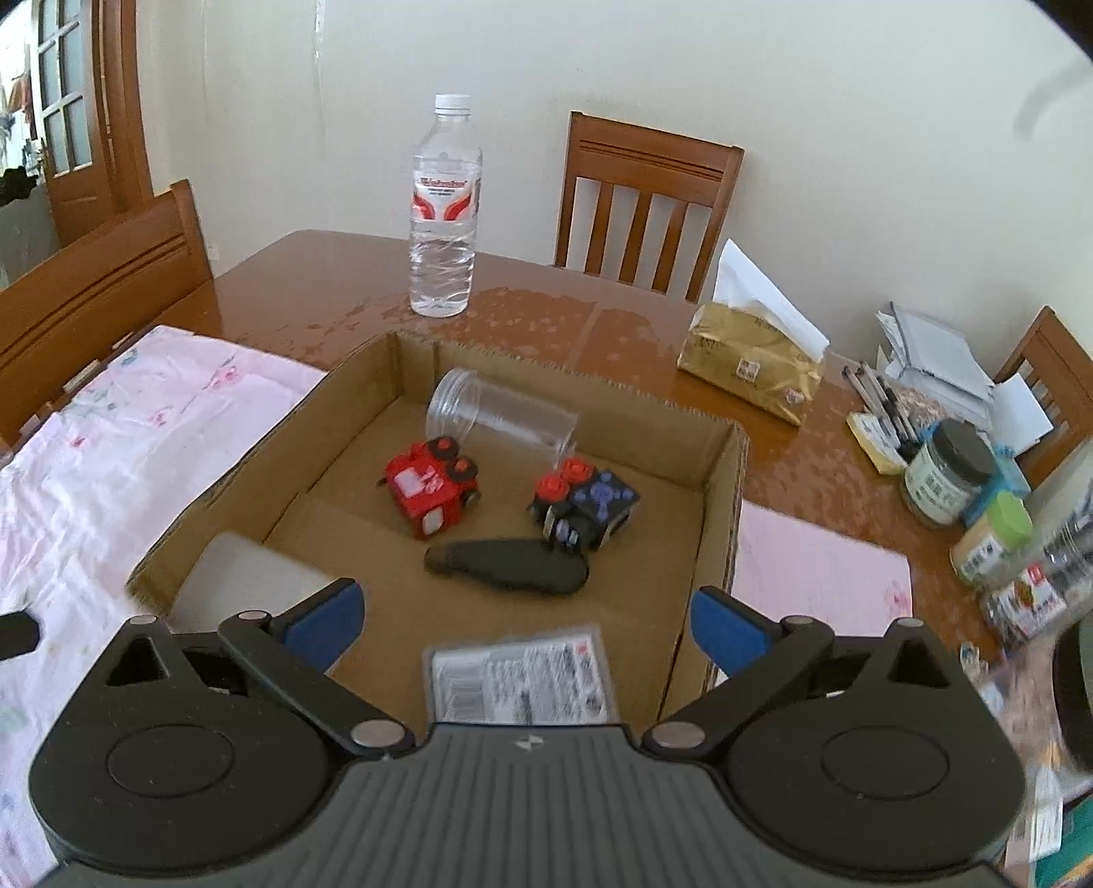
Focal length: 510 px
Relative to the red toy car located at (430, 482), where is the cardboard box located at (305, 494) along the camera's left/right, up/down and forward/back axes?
3.4 inches left, 0.3 inches down and 0.7 inches forward
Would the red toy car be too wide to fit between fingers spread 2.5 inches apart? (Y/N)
N
